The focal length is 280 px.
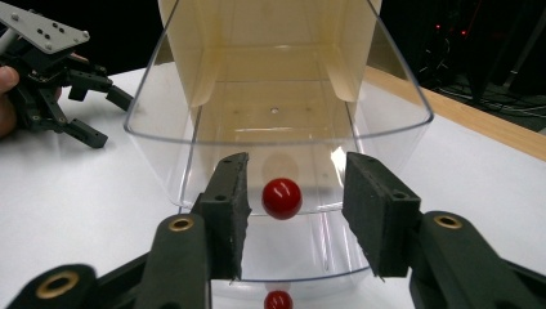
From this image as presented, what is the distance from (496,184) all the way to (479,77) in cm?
166.9

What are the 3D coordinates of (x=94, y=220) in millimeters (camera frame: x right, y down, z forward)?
(-163, 61, 254)

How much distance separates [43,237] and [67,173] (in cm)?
8.6

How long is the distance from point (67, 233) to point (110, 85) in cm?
21.6

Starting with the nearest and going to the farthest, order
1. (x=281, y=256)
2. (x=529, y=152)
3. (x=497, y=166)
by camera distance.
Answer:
1. (x=281, y=256)
2. (x=497, y=166)
3. (x=529, y=152)

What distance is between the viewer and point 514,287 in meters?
0.048

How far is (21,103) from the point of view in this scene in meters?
0.298

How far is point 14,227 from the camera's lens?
0.250 meters

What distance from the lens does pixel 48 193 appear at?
282 mm

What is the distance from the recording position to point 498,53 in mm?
1408

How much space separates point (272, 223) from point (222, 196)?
18.2 centimetres

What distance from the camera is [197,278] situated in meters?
0.052

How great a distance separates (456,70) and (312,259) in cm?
228.1

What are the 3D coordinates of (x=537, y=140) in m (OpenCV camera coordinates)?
(0.346, -0.017, 0.363)

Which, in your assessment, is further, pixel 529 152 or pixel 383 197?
pixel 529 152

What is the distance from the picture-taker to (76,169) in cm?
31.0

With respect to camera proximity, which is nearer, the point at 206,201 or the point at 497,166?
the point at 206,201

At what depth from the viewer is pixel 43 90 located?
0.311 meters

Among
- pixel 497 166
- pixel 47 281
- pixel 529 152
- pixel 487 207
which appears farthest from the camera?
pixel 529 152

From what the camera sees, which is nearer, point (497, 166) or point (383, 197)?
point (383, 197)

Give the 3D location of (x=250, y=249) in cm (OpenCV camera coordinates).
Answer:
(-1.8, 7.8, 23.0)

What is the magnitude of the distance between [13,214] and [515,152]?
53.1 cm

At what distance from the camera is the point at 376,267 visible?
0.249 ft
